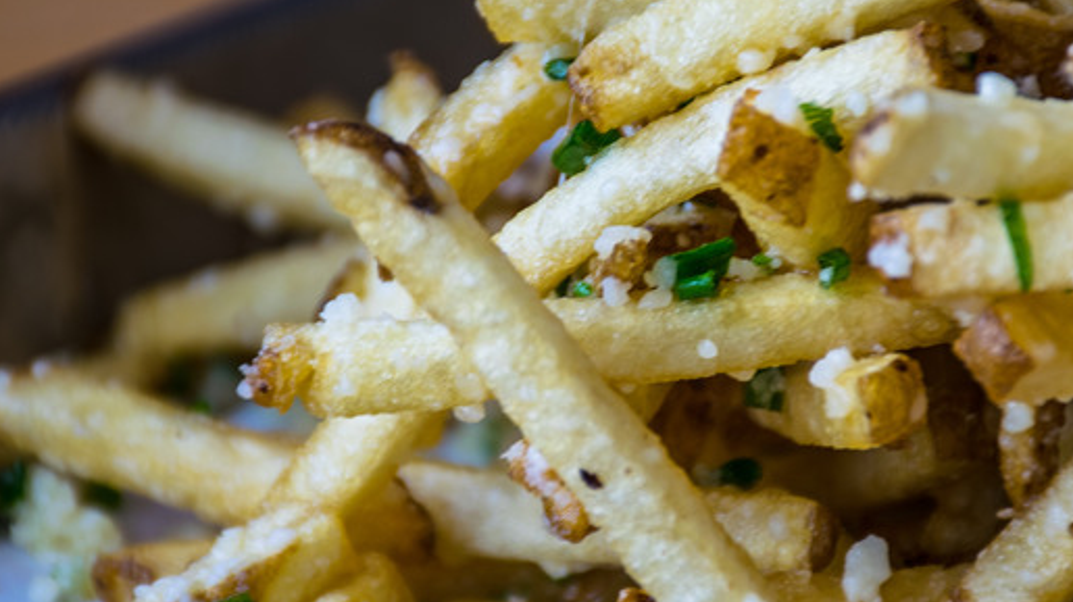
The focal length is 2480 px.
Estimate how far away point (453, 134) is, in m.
0.298
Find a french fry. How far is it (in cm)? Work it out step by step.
Location: (603, 336)
Opposite edges: (246, 380), (940, 311)
Size in pixels = sqrt((940 - 246)^2 + (380 - 311)^2) = 697 px
Actual size: about 7.8 cm
Depth = focal length * actual size / size in pixels = 2480 * 7.8 / 697 = 27.8 cm
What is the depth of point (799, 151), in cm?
26.2
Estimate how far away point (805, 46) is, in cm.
27.8
